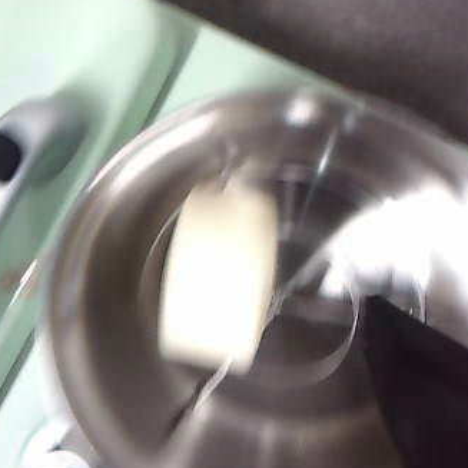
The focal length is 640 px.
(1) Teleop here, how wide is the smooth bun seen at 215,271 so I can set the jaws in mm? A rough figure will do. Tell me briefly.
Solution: 37 mm
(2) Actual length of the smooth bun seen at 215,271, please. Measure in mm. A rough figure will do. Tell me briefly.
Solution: About 72 mm.
